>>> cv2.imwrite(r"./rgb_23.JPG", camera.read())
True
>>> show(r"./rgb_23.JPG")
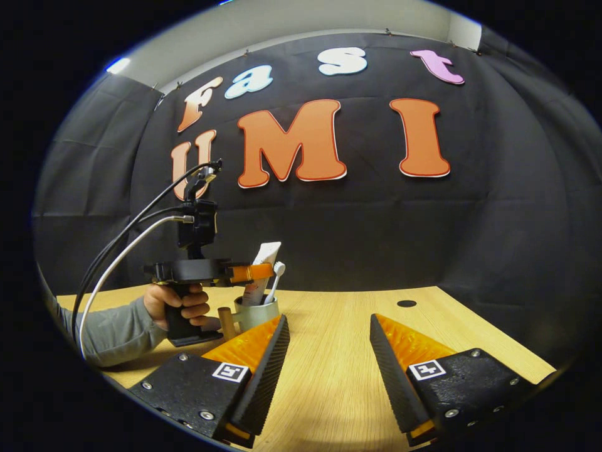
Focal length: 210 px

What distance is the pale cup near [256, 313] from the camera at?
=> approximately 29.4 cm
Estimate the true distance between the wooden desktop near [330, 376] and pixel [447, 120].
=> approximately 73.6 cm
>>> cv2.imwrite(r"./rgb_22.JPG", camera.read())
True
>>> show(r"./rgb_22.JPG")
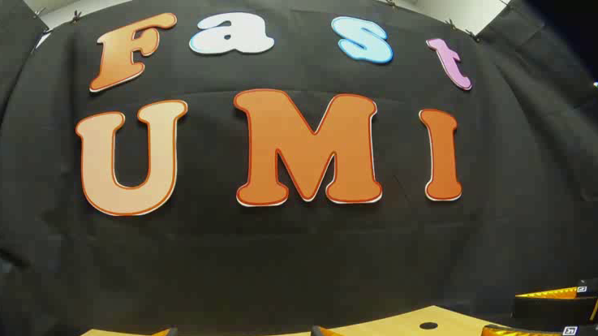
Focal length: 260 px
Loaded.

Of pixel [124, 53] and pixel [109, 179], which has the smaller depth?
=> pixel [109, 179]
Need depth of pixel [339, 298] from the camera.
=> approximately 55.0 cm
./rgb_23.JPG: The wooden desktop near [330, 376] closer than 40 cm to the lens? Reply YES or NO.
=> YES
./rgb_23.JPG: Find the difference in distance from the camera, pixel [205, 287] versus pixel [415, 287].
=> approximately 8.1 cm
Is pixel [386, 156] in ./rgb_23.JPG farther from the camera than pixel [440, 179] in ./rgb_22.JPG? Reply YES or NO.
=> NO
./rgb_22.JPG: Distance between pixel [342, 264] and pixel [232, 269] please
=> approximately 26.0 cm
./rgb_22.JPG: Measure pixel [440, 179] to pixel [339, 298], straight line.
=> approximately 44.6 cm
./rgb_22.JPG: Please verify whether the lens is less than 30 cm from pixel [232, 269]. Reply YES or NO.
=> NO
